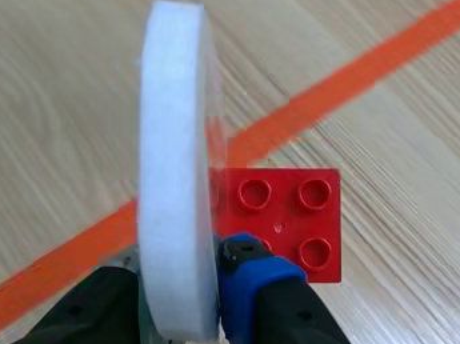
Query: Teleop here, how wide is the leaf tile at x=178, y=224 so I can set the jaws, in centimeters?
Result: 1.3cm
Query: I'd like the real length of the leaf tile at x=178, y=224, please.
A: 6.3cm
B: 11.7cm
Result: A
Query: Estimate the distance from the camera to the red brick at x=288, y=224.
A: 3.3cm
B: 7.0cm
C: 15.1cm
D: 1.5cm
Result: C
